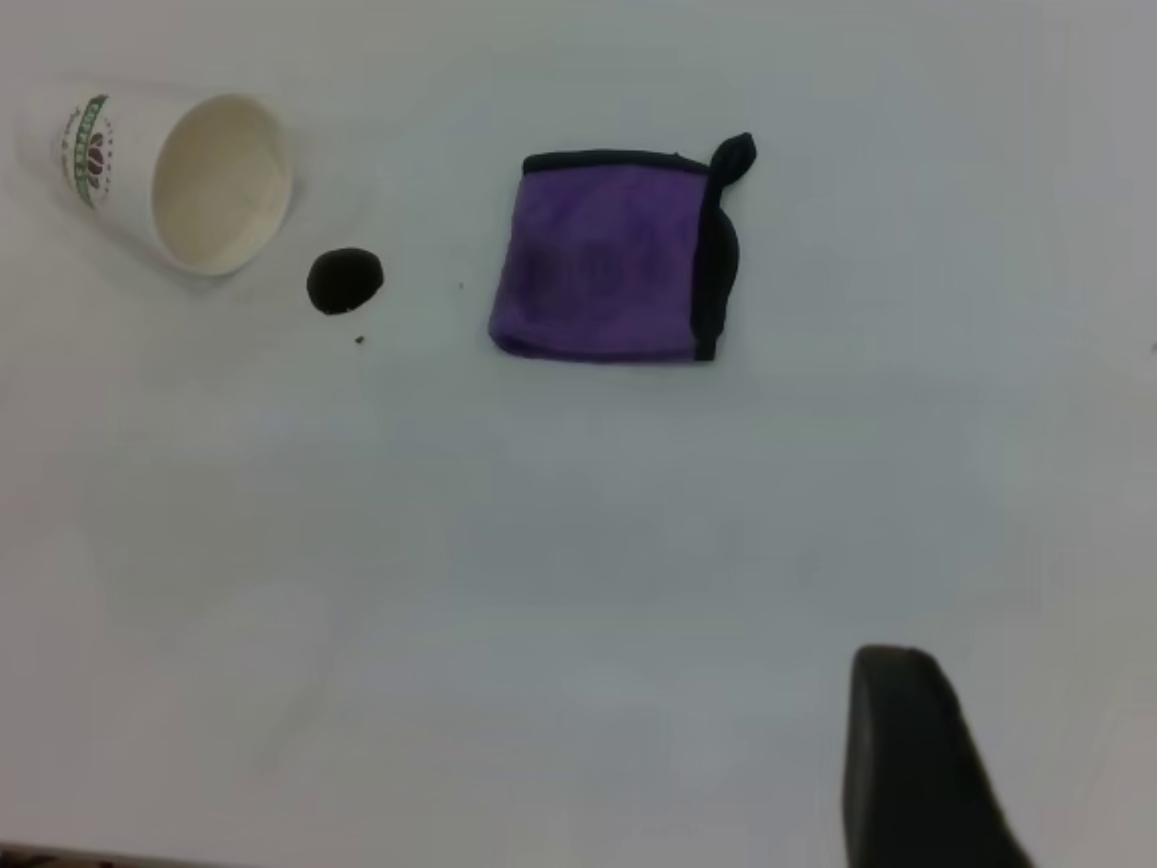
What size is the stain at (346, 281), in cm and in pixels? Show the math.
Actual span ≈ 3.8 cm
Opposite edges: (307, 281), (383, 281)
Apparent span = 383 - 307 = 76 px
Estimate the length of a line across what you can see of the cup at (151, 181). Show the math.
Actual span ≈ 7.5 cm
Opposite edges: (144, 248), (163, 89)
Apparent span = √((163 - 144)² + (248 - 89)²) = 160 px
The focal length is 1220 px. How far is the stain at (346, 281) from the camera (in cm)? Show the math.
Depth = focal length · actual span / apparent span = 1220 · 3.8 / 76 = 61.0 cm
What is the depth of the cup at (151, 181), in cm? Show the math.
Depth = focal length · actual span / apparent span = 1220 · 7.5 / 160 = 57.2 cm
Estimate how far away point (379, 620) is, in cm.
51.3
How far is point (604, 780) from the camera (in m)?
0.47
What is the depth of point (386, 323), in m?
0.59
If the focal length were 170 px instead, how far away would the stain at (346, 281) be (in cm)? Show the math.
Depth = focal length · actual span / apparent span = 170 · 3.8 / 76 = 8.5 cm
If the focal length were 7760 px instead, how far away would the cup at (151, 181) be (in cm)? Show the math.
Depth = focal length · actual span / apparent span = 7760 · 7.5 / 160 = 363.8 cm
